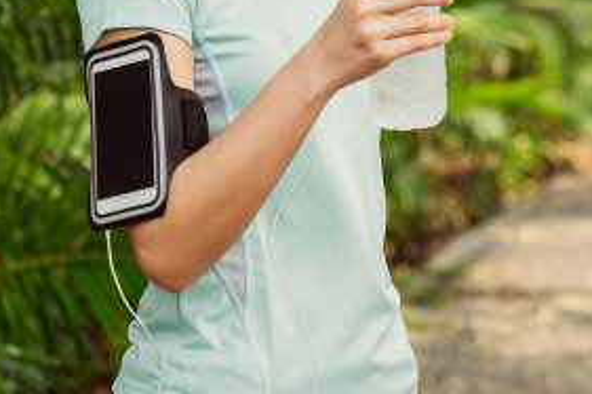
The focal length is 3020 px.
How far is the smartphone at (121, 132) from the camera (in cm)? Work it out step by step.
Edges: (124, 42), (130, 225)
Real size parallel to the image plane ≈ 14.4 cm
Apparent size = √((130 - 124)² + (225 - 42)²) = 183 px
Distance from the camera = focal length · real size / apparent size = 3020 · 14.4 / 183 = 237.6 cm
